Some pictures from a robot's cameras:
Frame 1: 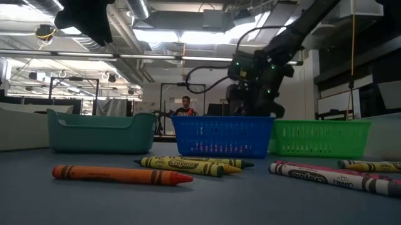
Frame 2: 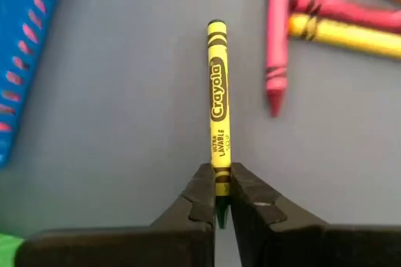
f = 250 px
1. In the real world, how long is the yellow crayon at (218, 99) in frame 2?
Roughly 90 millimetres at its longest.
